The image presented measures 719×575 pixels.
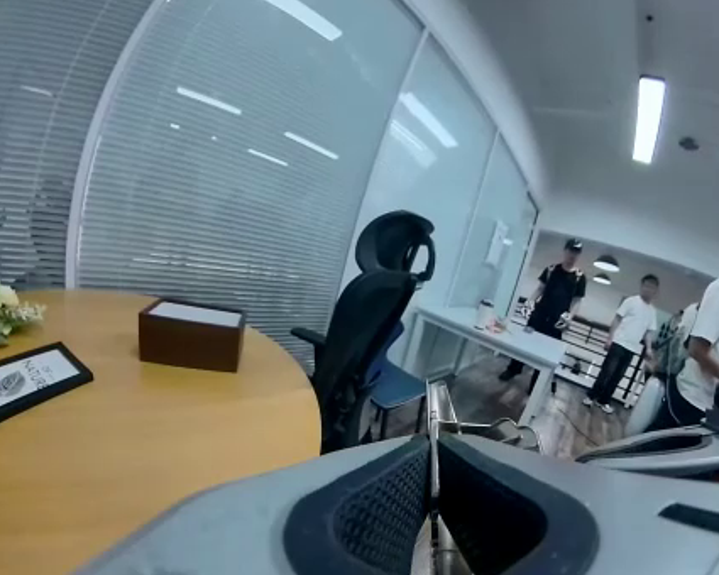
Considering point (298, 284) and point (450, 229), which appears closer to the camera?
point (298, 284)

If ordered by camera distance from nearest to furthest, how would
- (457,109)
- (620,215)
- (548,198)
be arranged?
(457,109) → (620,215) → (548,198)

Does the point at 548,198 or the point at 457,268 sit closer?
the point at 457,268

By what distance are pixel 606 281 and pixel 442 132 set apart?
12.252 ft

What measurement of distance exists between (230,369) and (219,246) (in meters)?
0.591

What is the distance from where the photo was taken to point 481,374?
2.497 m

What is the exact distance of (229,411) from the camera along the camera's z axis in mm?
387

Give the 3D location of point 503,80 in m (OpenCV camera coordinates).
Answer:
(1.096, -1.809, 1.620)

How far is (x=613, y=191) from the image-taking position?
2251mm

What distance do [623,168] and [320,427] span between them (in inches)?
170.30

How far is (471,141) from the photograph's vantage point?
5.324 ft

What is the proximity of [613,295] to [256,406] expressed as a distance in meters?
4.685

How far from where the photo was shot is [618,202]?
87.02 inches

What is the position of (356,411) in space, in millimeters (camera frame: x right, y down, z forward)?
(-20, 352, 687)

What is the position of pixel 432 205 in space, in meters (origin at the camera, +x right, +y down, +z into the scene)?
(0.451, -0.537, 1.564)

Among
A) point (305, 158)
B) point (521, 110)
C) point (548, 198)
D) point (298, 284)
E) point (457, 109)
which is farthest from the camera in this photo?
point (548, 198)

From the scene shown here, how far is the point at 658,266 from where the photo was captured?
215.4cm

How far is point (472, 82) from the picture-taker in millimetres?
1417

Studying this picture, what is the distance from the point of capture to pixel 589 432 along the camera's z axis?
1480mm

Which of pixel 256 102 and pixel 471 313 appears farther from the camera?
pixel 471 313

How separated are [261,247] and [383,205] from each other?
2.132 ft

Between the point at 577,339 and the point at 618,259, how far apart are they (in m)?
1.472

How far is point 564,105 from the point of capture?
5.713 ft
